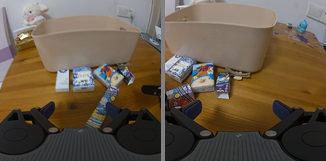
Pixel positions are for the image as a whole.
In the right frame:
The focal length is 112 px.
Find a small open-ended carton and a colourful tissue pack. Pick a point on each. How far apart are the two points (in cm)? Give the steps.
Small open-ended carton: pixel (223, 84), depth ≈ 20.4 cm
Colourful tissue pack: pixel (203, 77), depth ≈ 21.5 cm
Gap in the image plane ≈ 4.5 cm
Depth gap = 21.5 - 20.4 = 1.1 cm
Total distance = sqrt(gap in the image plane^2 + depth gap^2) = sqrt(4.5^2 + 1.1^2) = 4.6 cm
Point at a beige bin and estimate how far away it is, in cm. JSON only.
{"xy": [217, 42], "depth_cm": 20.1}
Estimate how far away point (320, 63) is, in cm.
31.1
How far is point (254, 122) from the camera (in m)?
0.180
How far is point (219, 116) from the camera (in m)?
0.185
